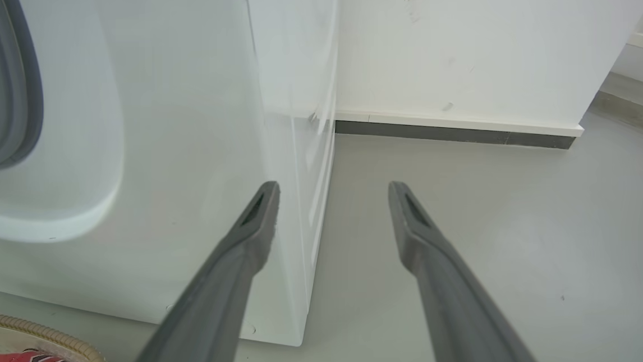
Determine the distance from point <216, 331> to point <620, 109>.
A. 32.5 inches B. 55.3 inches C. 94.3 inches D. 160.7 inches
-> B
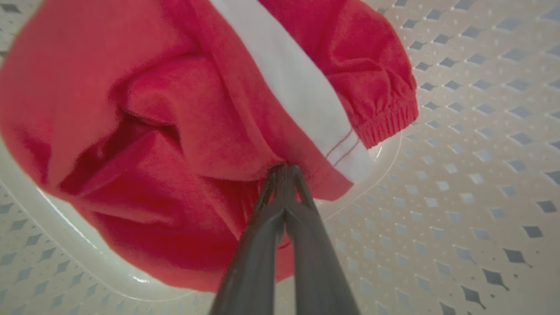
Determine the distance from point <529, 264> to point <413, 54>.
A. 2.5 inches B. 9.1 inches C. 4.8 inches
-> C
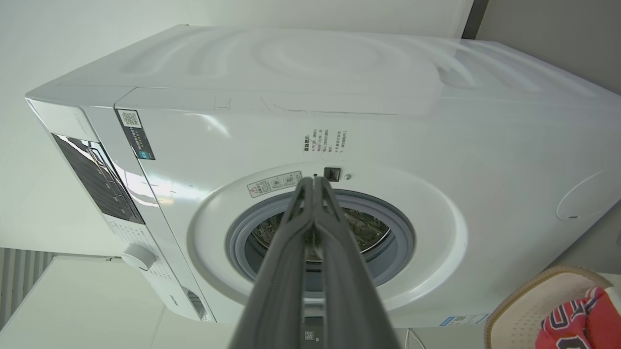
Determine the distance from point <96, 289> to point <42, 8>.
A. 48.3 inches B. 102.0 inches C. 215.2 inches
-> A
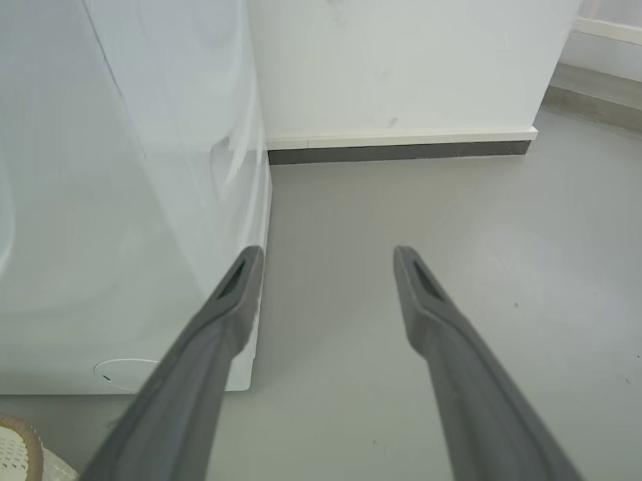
Determine the distance from point <348, 236> to point <136, 307>.
A. 10.4 inches B. 17.8 inches C. 3.5 inches D. 6.1 inches
-> B
